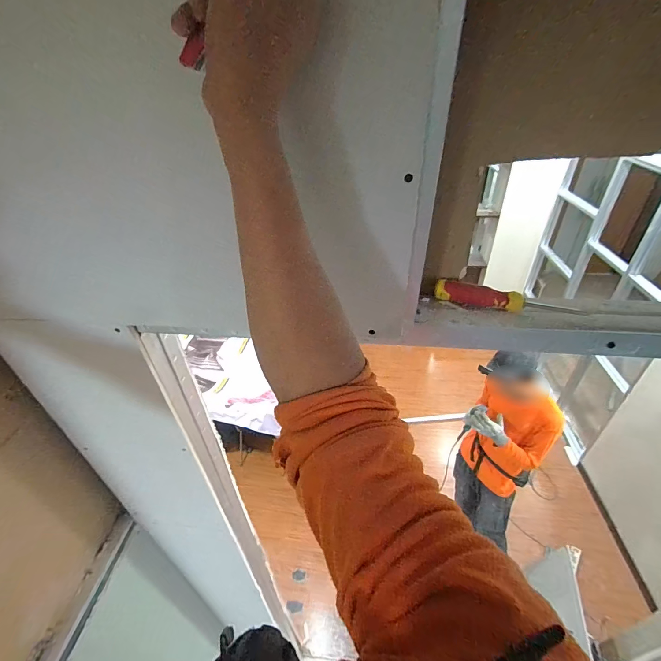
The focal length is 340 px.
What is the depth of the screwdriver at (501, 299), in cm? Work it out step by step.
Edge pixels: (435, 283), (588, 313)
Actual size parallel to the image plane ≈ 20.3 cm
Apparent size = sqrt((588 - 435)^2 + (313 - 283)^2) = 156 px
Depth = focal length * actual size / apparent size = 340 * 20.3 / 156 = 44.2 cm
